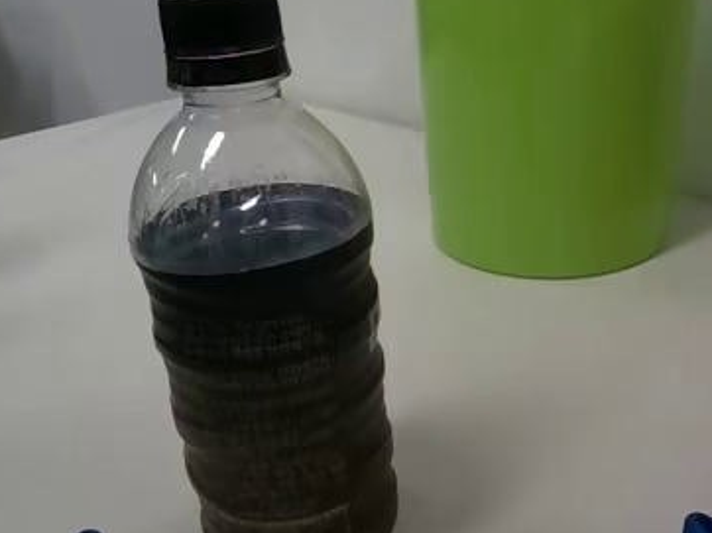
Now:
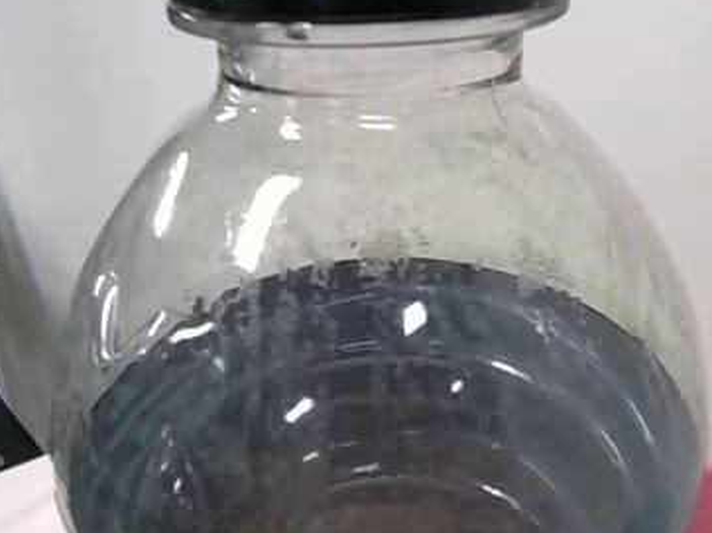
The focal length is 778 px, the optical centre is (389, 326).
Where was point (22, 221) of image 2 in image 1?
out of view
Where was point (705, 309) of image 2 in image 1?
out of view
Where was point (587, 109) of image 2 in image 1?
out of view
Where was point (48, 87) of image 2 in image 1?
out of view
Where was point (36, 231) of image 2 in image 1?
out of view
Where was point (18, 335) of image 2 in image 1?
out of view
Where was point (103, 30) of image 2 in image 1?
out of view
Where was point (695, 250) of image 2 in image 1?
out of view
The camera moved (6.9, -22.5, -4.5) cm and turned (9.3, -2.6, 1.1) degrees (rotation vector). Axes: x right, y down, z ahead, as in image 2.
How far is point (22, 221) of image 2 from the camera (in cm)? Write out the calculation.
Match in image 1: out of view, so can't triangulate
Depth by eye: about 168.0 cm
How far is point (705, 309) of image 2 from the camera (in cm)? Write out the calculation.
Match in image 1: out of view, so can't triangulate
Depth by eye: about 43.2 cm
